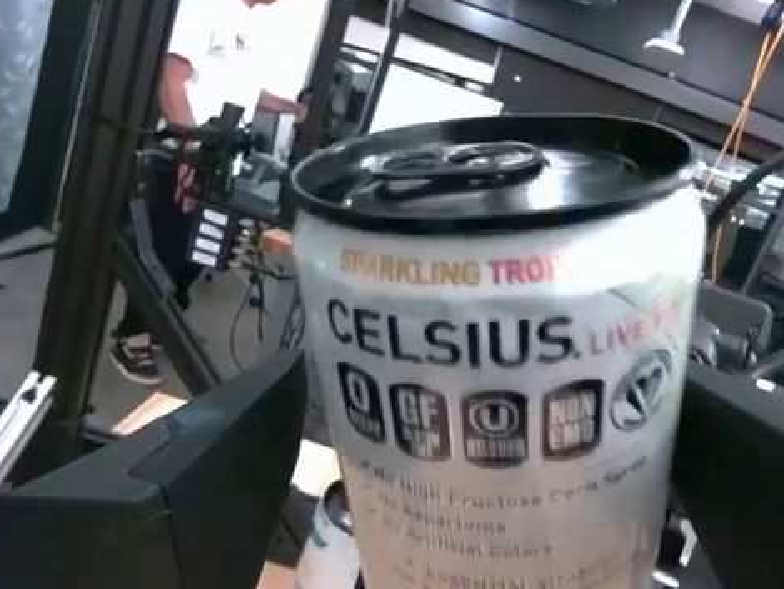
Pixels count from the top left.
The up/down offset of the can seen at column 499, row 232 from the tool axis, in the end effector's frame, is 1.6 in up.
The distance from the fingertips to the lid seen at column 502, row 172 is 1.9 in.
